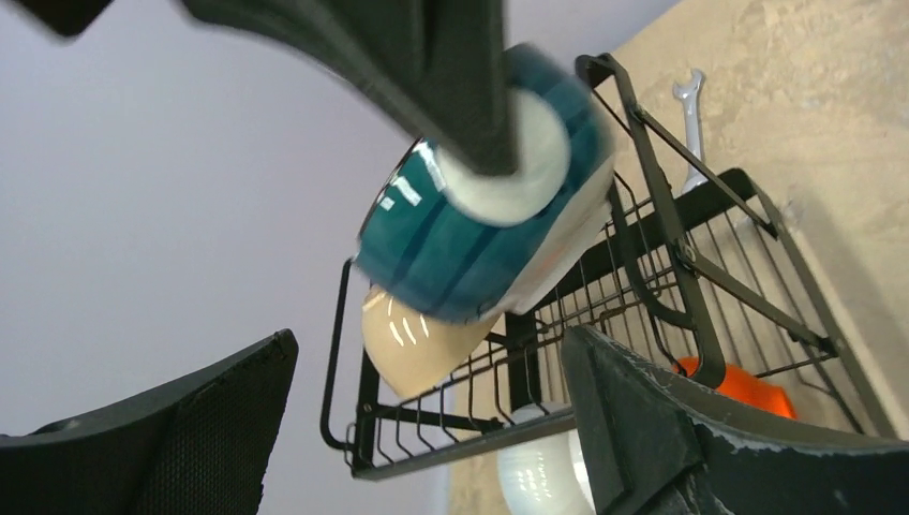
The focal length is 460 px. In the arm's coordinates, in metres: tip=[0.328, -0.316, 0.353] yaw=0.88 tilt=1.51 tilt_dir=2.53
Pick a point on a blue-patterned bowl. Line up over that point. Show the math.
Blue-patterned bowl: pixel (475, 240)
Spot straight below the gripper: (841, 475)
Gap right in the picture ≈ 0.027 m, ignoring height (the point only appears left of the landing spot because of the viewpoint)
Gap up in the picture ≈ 0.020 m
Picture right, in the arm's axes = (cos(yaw), sin(yaw)) = (cos(0.88), sin(0.88)) = (0.637, 0.771)
Picture up, in the arm's axes = (-sin(yaw), cos(yaw)) = (-0.771, 0.637)
Move = gap right · picture right + gap up · picture up = 0.027 · (0.637, 0.771) + 0.020 · (-0.771, 0.637) = (0.002, 0.034) m
New position = tip + move = (0.328, -0.316) + (0.002, 0.034) = (0.330, -0.282) m
Length of the move = √(0.002² + 0.034²) = 0.034 m
Already lined up (within 0.02 m)? 0.034 ≥ 0.02, so no
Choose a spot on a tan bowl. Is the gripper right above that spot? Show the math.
Tan bowl: pixel (418, 346)
Spot straight below the gripper: (841, 475)
Gap right in the picture ≈ -0.109 m
Gap up in the picture ≈ 0.058 m
Picture right, in the arm's axes = (cos(yaw), sin(yaw)) = (cos(0.88), sin(0.88)) = (0.637, 0.771)
Picture up, in the arm's axes = (-sin(yaw), cos(yaw)) = (-0.771, 0.637)
Move = gap right · picture right + gap up · picture up = -0.109 · (0.637, 0.771) + 0.058 · (-0.771, 0.637) = (-0.114, -0.047) m
New position = tip + move = (0.328, -0.316) + (-0.114, -0.047) = (0.214, -0.363) m
Length of the move = √((-0.114)² + (-0.047)²) = 0.123 m
Lined up (within 0.02 m)? 0.123 ≥ 0.02, so no
